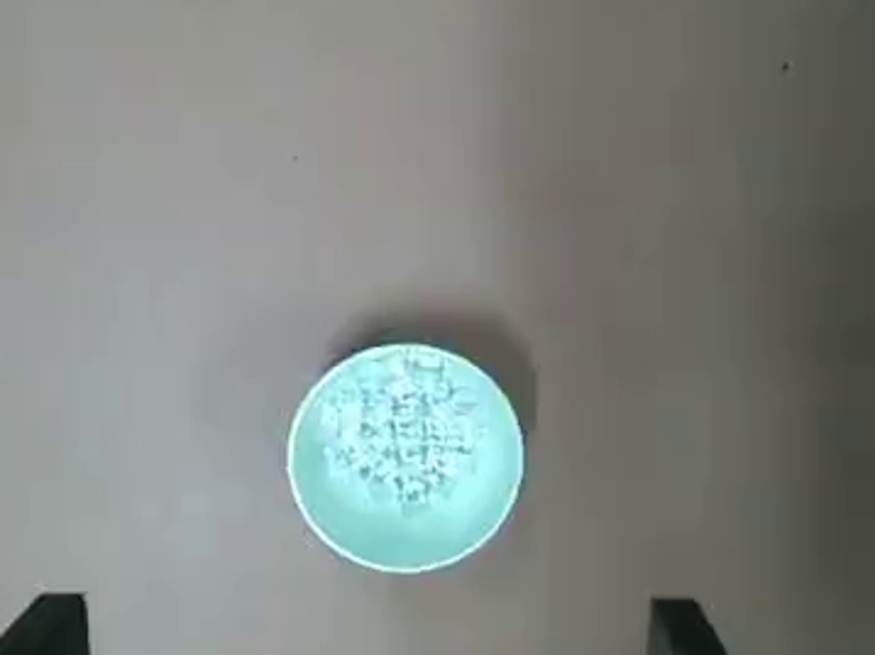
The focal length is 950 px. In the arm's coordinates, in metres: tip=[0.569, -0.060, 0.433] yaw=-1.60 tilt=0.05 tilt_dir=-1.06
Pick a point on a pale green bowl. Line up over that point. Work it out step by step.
Pale green bowl: at (358, 516)
Going straight down, the gripper lands at: (394, 314)
Gap right in the picture: about -0.023 m
Gap up in the picture: about -0.122 m
Picture right, in the arm's axes = (cos(yaw), sin(yaw)) = (cos(-1.60), sin(-1.60)) = (-0.029, -1.000)
Picture up, in the arm's axes = (-sin(yaw), cos(yaw)) = (1.000, -0.029)
Move = gap right * picture right + gap up * picture up = -0.023 * (-0.029, -1.000) + (-0.122) * (1.000, -0.029) = (-0.121, 0.027) m
Goal = tip + move = (0.569, -0.060) + (-0.121, 0.027) = (0.448, -0.033) m
Length of the move = sqrt((-0.121)^2 + 0.027^2) = 0.124 m
Lined up before moving (within 0.02 m)? 0.124 >= 0.02, so no
